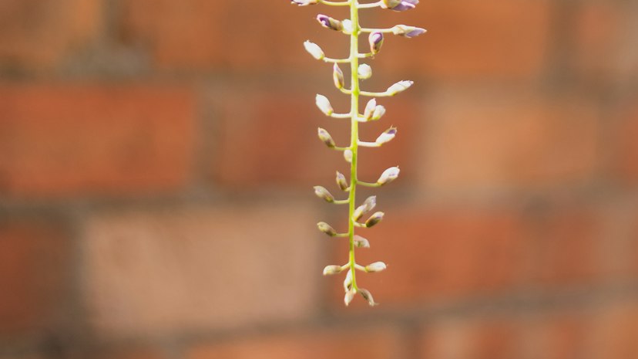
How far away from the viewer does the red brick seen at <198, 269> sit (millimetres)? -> 994mm
